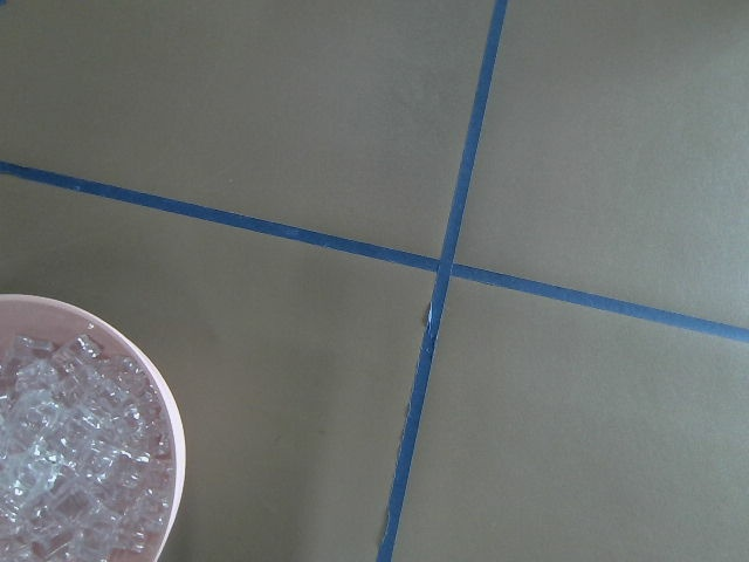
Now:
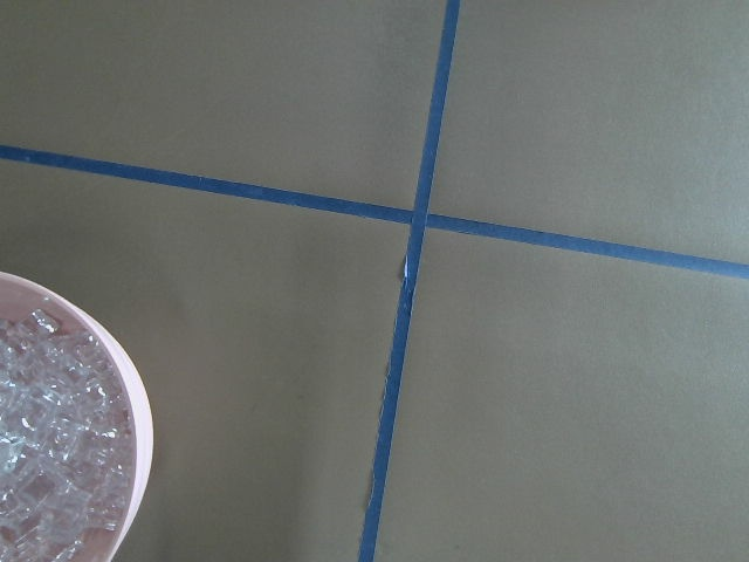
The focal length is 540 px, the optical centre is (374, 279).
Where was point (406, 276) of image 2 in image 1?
[430, 321]
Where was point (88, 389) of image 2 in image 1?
[126, 414]
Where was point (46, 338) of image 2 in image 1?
[88, 363]
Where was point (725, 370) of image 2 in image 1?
[729, 430]
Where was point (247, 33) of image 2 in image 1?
[293, 82]
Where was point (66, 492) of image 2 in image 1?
[96, 512]
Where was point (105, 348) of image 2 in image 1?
[148, 374]
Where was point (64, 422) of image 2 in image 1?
[102, 444]
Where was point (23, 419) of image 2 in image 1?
[63, 440]
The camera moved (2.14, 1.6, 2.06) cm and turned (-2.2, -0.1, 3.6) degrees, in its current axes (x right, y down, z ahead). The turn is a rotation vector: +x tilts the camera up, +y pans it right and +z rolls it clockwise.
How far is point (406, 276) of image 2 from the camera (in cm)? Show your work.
Match in image 1: (430, 321)
Lens distortion: small
Without the rotation = (430, 321) rotated by (2.2, 0.1, -3.6) degrees = (433, 297)
Parallax in x = 433 − 406 = 27 px
Pixels from centre = 433 − 374 = 59 px
Depth = (focal length × move right − pixels from centre × move ahead) / parallax = (540 × 2.14 − 59 × 2.06) / 27 = (1155.6 − 121.54) / 27 = 1034.06 / 27 = 38.3 cm
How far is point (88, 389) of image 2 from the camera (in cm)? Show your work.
Match in image 1: (126, 414)
Lens distortion: small
Without the rotation = (126, 414) rotated by (2.2, 0.1, -3.6) degrees = (138, 407)
Parallax in x = 138 − 88 = 50 px
Pixels from centre = 138 − 374 = -236 px
Depth = (focal length × move right − pixels from centre × move ahead) / parallax = (540 × 2.14 − (-236) × 2.06) / 50 = (1155.6 − (-486.16)) / 50 = 1641.76 / 50 = 32.8 cm
